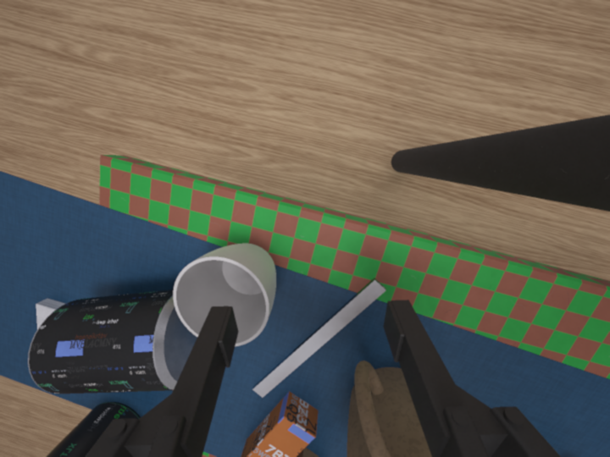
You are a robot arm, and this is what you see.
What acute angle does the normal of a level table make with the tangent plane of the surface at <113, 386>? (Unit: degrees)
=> 68 degrees
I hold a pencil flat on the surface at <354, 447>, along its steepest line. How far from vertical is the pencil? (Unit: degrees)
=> 3 degrees
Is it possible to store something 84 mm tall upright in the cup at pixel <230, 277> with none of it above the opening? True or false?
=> false
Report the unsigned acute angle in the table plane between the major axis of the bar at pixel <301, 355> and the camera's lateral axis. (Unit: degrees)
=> 49 degrees
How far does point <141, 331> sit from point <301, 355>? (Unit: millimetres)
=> 132 mm
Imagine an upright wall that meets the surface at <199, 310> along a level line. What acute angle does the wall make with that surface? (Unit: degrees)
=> 5 degrees
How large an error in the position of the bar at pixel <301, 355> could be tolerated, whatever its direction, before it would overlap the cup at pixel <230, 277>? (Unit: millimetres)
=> 54 mm
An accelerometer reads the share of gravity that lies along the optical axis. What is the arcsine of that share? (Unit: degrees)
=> 74 degrees
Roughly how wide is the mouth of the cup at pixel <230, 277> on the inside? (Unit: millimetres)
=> 62 mm
